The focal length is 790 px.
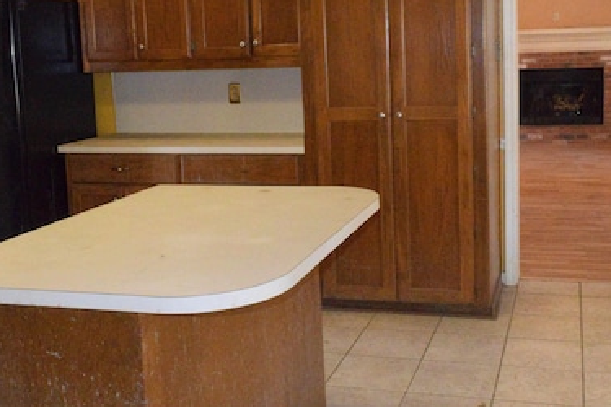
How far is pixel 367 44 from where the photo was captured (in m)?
3.73

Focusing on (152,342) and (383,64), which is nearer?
(152,342)

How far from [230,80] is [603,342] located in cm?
258

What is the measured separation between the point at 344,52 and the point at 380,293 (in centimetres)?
121

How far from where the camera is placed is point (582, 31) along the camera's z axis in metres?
10.0

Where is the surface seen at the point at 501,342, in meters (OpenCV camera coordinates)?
(0.88, 0.63, 3.56)

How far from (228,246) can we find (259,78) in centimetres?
280

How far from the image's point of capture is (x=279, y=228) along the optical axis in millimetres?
2181

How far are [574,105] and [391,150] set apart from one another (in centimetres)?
761

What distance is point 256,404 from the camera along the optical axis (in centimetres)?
227

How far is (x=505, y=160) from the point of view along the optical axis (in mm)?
4244

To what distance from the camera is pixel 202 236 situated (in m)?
2.13

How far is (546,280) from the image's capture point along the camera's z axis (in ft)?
14.6

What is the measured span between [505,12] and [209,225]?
8.22 ft

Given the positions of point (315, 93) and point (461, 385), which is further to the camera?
point (315, 93)

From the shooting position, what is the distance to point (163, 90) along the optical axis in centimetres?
491

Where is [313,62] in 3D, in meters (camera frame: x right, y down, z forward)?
(0.04, -0.69, 3.84)

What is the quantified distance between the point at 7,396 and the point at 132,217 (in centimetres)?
71

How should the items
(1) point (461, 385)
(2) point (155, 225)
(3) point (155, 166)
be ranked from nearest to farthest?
(2) point (155, 225)
(1) point (461, 385)
(3) point (155, 166)

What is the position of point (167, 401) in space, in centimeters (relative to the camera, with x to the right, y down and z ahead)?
(-31, 45, 186)

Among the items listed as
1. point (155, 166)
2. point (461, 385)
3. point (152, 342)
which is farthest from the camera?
point (155, 166)

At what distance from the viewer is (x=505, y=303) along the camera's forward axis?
4.08m

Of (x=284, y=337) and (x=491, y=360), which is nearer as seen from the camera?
(x=284, y=337)
